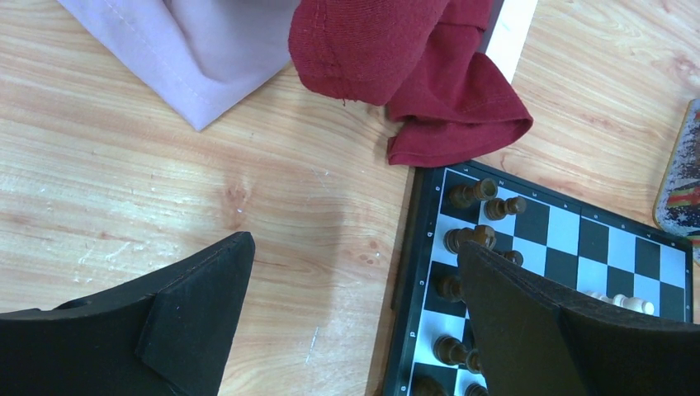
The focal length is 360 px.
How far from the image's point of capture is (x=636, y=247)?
297 mm

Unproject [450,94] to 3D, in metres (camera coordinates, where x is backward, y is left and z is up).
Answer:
(-0.237, -0.063, 0.071)

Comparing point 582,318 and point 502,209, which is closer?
point 582,318

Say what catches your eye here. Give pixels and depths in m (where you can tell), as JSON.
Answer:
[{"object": "bare wooden tabletop", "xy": [123, 181], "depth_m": 0.193}, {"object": "pink garment", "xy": [198, 49], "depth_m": 0.200}, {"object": "dark red shirt", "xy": [413, 74]}]

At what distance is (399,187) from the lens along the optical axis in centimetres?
24.9

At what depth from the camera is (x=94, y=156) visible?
0.622ft

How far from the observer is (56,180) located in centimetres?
18.3

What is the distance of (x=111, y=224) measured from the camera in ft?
0.617

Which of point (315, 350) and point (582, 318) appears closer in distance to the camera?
point (582, 318)

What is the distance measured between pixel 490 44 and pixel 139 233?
0.872 ft

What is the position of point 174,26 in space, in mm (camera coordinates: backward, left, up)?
(-187, 97, 93)

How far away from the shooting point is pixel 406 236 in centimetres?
23.9

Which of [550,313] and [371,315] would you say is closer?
[550,313]

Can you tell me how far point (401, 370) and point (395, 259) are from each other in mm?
68

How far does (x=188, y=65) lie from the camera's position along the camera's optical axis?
188mm

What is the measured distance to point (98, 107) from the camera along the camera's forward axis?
0.194 meters

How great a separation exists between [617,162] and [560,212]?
4.34 inches

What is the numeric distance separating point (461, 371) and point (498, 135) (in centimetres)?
15.5
